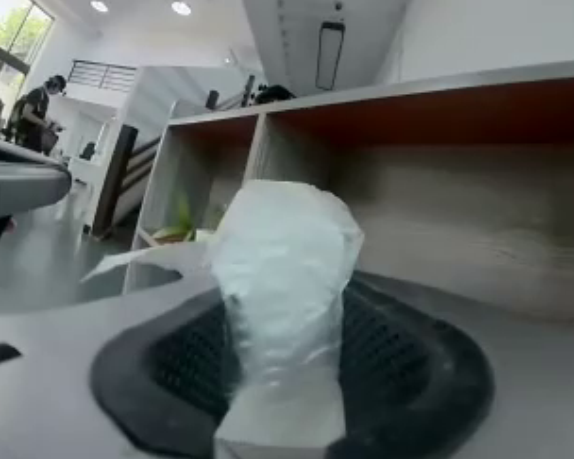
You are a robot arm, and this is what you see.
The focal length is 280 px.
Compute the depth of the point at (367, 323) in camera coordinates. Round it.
9 cm
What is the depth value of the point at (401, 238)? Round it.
31 cm
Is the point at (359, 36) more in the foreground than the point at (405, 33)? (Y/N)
N
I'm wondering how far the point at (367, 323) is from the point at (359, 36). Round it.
289 cm
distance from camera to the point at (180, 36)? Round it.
464 cm
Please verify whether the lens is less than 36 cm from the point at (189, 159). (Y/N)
N
